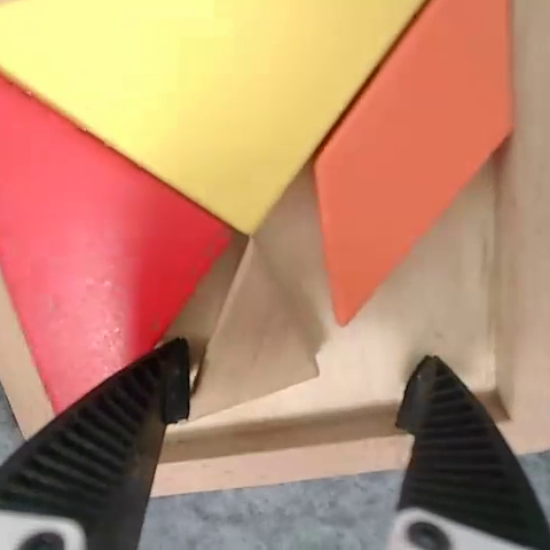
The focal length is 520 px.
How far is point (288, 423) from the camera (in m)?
0.12
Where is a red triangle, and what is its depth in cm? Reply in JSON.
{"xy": [76, 251], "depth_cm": 10.7}
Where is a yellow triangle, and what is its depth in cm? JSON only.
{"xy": [190, 104], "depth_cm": 9.5}
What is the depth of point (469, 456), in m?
0.09
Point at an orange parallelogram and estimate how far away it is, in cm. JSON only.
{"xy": [409, 159], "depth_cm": 9.5}
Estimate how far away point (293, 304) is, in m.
0.11
